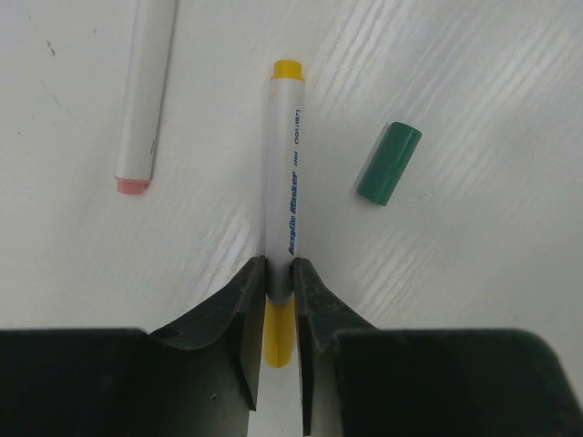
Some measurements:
<question>The white plastic pen barrel near column 155, row 14 to the green cap near column 389, row 161, how far?
(A) 0.10 m (B) 0.20 m</question>
<answer>A</answer>
<question>The green cap: how long?
(A) 0.05 m (B) 0.08 m (C) 0.13 m (D) 0.03 m</question>
<answer>D</answer>
<question>Guess how far the green cap is from the lens.
(A) 0.36 m (B) 0.22 m (C) 0.61 m (D) 0.13 m</question>
<answer>D</answer>
